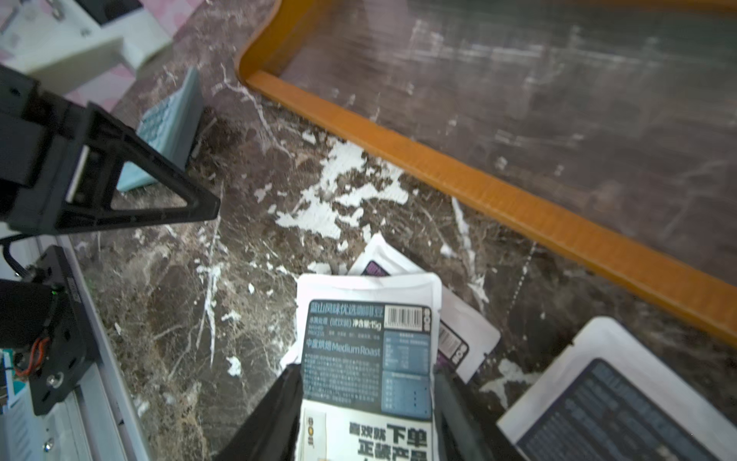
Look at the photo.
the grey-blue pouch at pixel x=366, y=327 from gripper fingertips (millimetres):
59
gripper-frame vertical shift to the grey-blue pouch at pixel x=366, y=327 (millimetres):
28 down
